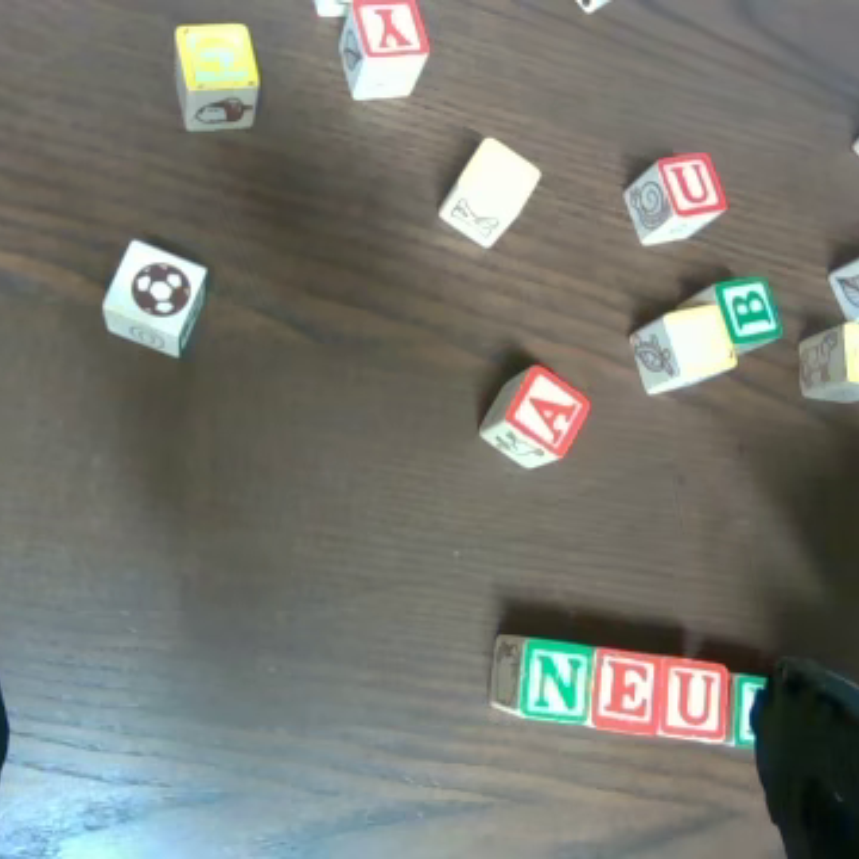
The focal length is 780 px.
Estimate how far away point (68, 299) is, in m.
0.311
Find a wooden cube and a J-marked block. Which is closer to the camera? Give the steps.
Wooden cube: at (678, 201), depth ≈ 35.5 cm
J-marked block: at (540, 409), depth ≈ 31.7 cm
Depths: 31.7 < 35.5
Answer: J-marked block
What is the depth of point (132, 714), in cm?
28.6
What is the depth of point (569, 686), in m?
0.296
